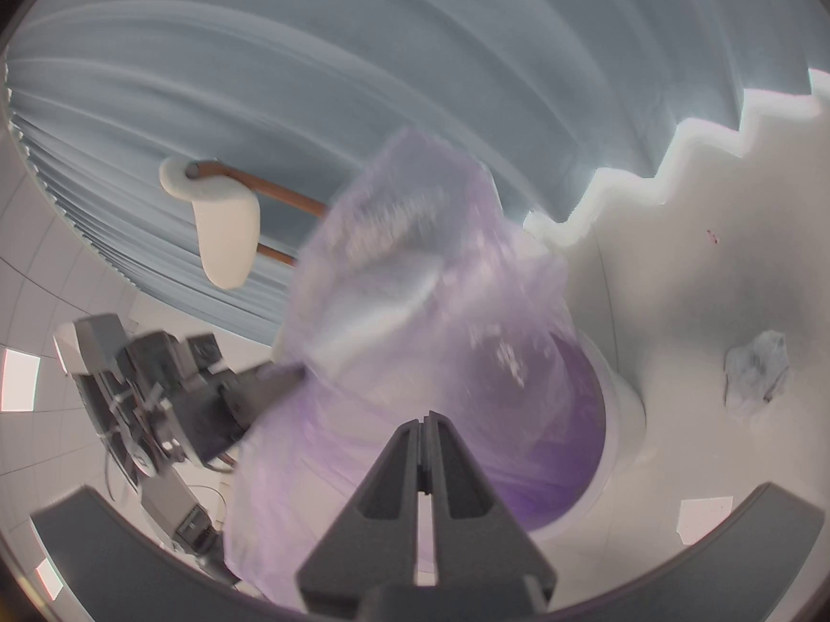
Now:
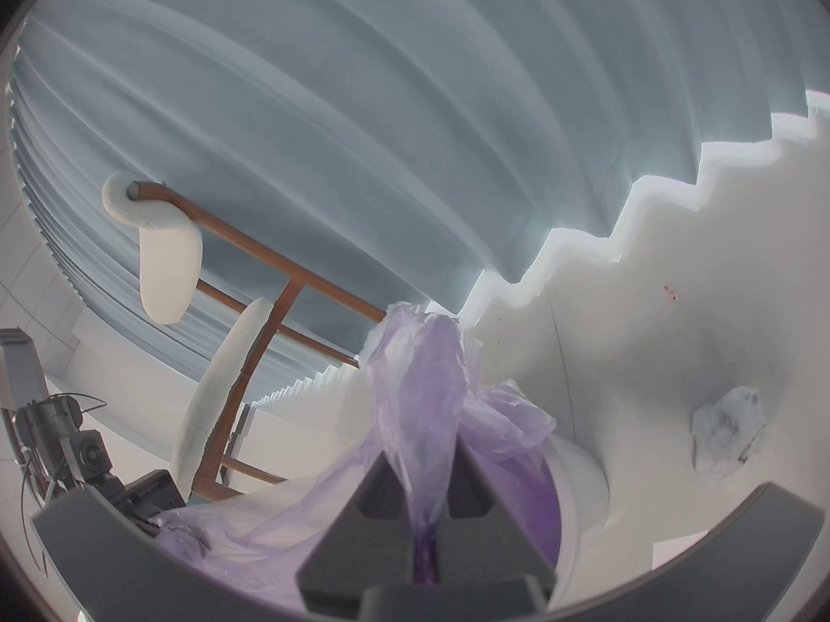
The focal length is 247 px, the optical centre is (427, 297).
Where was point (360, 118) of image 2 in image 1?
[403, 72]
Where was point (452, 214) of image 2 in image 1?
[499, 157]
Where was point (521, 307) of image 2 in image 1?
[568, 246]
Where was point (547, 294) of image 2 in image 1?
[594, 234]
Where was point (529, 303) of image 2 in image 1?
[576, 242]
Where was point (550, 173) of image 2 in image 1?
[594, 114]
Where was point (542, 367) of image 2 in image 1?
[588, 304]
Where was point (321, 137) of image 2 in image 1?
[365, 95]
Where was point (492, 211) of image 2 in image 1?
[538, 152]
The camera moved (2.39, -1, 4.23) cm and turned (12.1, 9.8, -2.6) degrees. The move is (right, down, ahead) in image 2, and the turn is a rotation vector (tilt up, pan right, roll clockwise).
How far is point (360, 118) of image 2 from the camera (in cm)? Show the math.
In image 1: (403, 72)
Lens distortion: too large to triangulate
Depth ≈ 34.4 cm
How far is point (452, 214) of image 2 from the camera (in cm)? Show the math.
In image 1: (499, 157)
Lens distortion: too large to triangulate
Depth ≈ 47.7 cm
